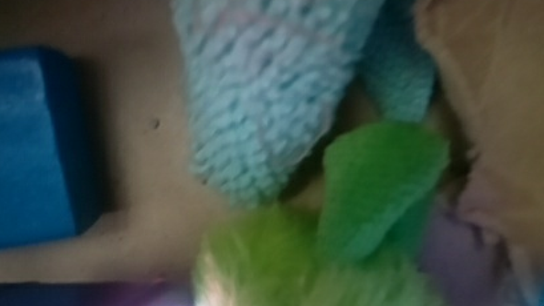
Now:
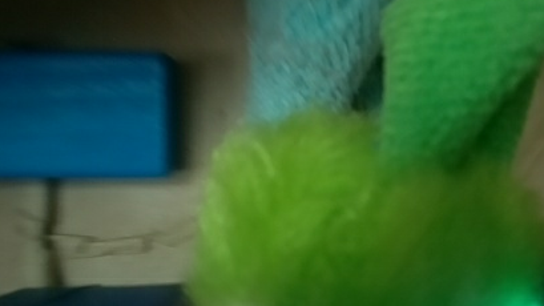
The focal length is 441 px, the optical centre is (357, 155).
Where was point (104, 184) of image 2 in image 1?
[5, 248]
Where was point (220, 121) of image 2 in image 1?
[152, 133]
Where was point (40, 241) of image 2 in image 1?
out of view
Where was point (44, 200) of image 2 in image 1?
out of view
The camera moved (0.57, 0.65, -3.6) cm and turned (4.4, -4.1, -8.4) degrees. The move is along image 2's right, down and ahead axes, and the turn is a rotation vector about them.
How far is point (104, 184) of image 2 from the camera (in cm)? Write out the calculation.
Match in image 1: (5, 248)
Lens distortion: too large to triangulate
Estimated depth: about 11.9 cm
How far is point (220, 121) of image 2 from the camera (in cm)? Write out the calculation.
Match in image 1: (152, 133)
Lens distortion: small
With the camera's turn undone = (152, 133) rotated by (-4.4, 4.1, 8.4) degrees = (192, 140)
Parallax in x = 192 - 220 = -28 px
Pixels from centre = 192 - 357 = -165 px
Depth = (focal length * move right - pixels from centre * move ahead) / parallax = (441 * 0.57 - (-165) * (-3.6)) / (-28) = (251.37 - 594) / (-28) = -342.63 / (-28) = 12.2 cm
